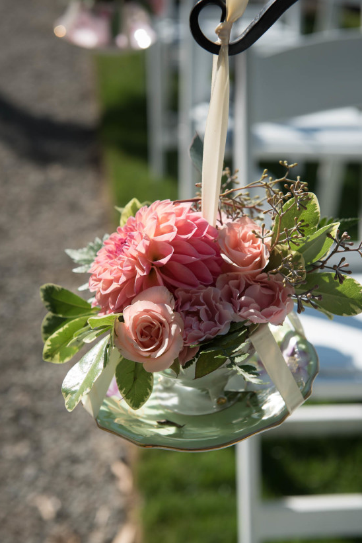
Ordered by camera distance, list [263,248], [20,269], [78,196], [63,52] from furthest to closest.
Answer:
[63,52]
[78,196]
[20,269]
[263,248]

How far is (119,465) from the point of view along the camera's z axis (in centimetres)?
168

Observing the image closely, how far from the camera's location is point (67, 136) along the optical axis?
3.72 meters

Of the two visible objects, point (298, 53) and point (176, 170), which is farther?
point (176, 170)

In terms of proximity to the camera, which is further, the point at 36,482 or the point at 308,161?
the point at 308,161

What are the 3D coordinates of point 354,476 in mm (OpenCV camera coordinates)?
(484, 571, 1599)

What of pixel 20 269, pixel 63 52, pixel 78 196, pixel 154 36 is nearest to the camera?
pixel 154 36

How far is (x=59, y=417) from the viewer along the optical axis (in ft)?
6.07

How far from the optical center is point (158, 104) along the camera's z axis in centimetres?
297

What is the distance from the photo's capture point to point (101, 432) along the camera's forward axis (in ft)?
5.91

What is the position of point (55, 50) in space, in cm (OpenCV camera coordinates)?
(-107, -188, 493)

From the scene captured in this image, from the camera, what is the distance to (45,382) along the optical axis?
1973mm

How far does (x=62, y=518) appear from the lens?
1544 millimetres

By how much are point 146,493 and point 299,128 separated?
3.99ft

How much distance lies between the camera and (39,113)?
3997 mm

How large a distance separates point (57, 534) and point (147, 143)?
2510 millimetres

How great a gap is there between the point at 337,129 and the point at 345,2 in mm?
4177

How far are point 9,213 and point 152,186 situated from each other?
0.76 metres

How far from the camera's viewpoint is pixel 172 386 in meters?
0.61

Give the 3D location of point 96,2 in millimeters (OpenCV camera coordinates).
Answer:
(-242, -766, 1647)

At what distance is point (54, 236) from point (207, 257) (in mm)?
2400

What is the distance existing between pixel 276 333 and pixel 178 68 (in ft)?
13.2

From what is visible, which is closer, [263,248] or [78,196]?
[263,248]
